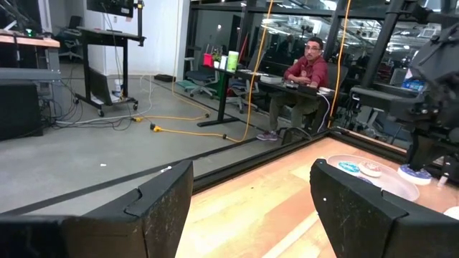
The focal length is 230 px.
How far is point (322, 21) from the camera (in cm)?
322.4
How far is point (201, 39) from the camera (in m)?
4.114
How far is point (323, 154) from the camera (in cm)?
63.0
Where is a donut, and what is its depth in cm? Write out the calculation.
Position in the image: (370, 168)
Edges: (358, 165), (381, 172)
Apparent size = sqrt((381 - 358)^2 + (172 - 165)^2) = 24 px
Real size ≈ 5.5 cm
Depth = focal length * real size / apparent size = 230 * 5.5 / 24 = 52.7 cm
